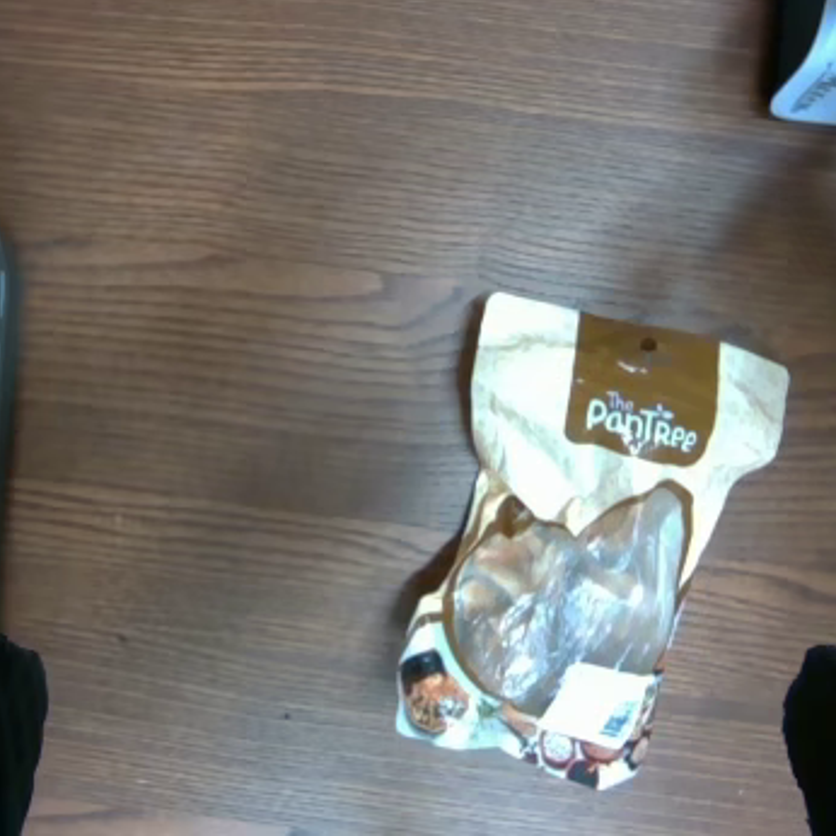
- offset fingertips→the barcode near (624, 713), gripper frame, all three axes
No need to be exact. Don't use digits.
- Right: ten centimetres, down: twenty-three centimetres and forward: twenty centimetres
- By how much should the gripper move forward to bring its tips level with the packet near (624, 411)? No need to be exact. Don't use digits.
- Twenty-four centimetres
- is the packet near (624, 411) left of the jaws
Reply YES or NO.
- NO
